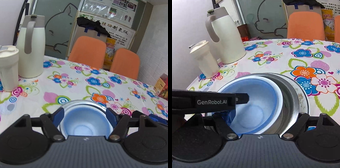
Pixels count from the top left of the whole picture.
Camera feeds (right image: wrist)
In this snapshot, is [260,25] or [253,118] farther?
[260,25]

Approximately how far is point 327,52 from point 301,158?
39.6 centimetres

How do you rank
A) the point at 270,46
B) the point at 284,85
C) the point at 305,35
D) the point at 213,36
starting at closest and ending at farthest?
the point at 284,85 → the point at 213,36 → the point at 270,46 → the point at 305,35

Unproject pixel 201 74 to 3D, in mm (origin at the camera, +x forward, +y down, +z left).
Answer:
(426, -46, 274)

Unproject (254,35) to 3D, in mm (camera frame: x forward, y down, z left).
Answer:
(1599, -888, 42)

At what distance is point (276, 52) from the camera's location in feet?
1.24

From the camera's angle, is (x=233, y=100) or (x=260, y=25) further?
(x=260, y=25)

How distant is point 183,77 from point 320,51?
0.73 m

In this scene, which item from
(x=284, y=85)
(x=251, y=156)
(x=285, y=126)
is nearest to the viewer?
(x=251, y=156)

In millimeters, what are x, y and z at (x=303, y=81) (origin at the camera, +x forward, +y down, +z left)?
(217, -6, -117)

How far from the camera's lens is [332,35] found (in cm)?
77.5

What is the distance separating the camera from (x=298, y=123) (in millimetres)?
71

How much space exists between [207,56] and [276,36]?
1.40 meters

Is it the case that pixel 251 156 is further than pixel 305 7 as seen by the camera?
No

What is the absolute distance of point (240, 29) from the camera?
4.714 feet

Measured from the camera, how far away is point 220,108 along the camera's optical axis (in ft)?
0.28

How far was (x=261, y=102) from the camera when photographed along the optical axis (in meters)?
0.15

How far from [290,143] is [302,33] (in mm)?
926

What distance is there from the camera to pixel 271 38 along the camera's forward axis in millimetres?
1492

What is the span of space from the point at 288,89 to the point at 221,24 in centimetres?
34.9

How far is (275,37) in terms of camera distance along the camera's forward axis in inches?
56.67

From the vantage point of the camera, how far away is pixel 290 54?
333mm

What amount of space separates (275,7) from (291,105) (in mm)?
1515
